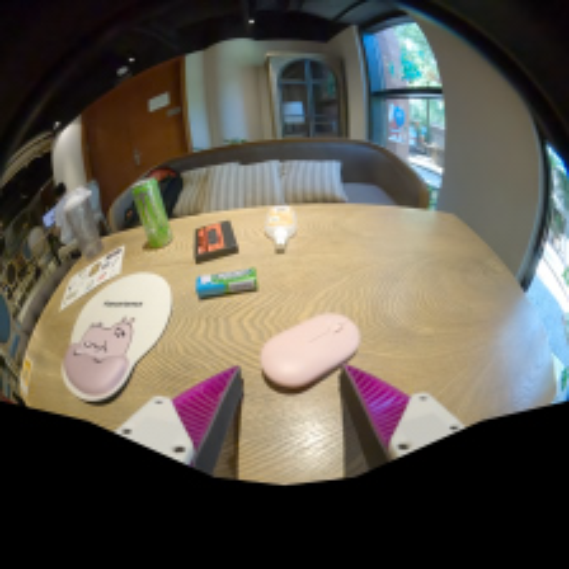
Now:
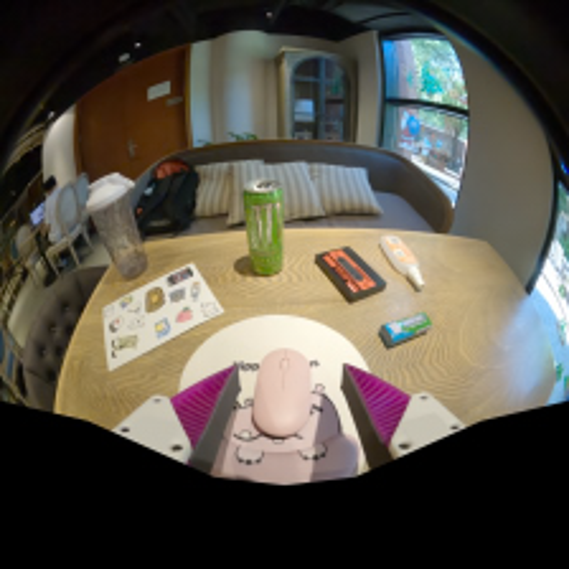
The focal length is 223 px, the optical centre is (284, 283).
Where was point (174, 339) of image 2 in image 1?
[90, 290]
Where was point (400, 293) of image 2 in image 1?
[255, 255]
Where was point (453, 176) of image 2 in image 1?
[439, 162]
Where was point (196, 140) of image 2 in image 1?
[195, 147]
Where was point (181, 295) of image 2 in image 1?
[107, 265]
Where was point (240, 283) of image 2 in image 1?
[139, 254]
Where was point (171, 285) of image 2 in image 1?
[106, 260]
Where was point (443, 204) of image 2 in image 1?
[417, 188]
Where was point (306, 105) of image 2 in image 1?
[295, 107]
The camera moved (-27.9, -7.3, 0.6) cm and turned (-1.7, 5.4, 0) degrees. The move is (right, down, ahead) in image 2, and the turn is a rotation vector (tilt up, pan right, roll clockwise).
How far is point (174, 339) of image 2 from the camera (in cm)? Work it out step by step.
In image 1: (90, 290)
Lens distortion: too large to triangulate
Depth: about 28.2 cm
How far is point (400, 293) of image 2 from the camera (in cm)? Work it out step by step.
In image 1: (255, 255)
Lens distortion: too large to triangulate
Depth: about 34.3 cm
